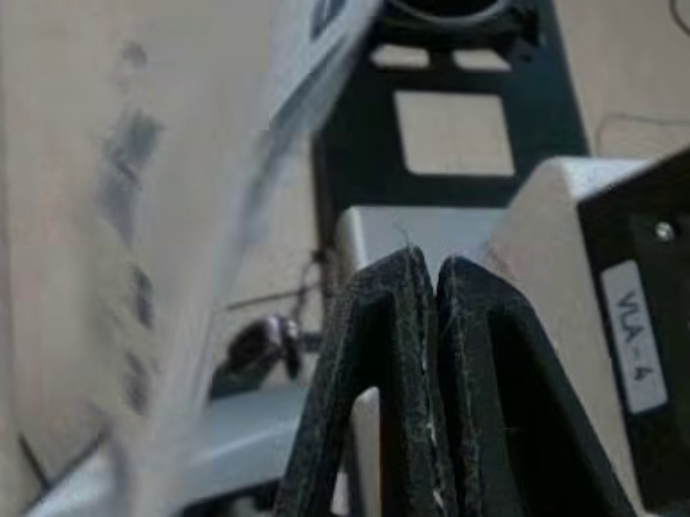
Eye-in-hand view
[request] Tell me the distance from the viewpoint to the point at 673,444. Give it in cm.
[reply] about 28.7 centimeters
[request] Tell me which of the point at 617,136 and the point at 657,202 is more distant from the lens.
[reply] the point at 617,136
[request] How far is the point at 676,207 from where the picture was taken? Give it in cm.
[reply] about 31.8 centimeters
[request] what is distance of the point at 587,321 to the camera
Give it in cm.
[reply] about 31.7 centimeters
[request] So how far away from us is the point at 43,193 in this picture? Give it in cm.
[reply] about 122.1 centimeters
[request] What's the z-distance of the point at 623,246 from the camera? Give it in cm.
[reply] about 31.5 centimeters
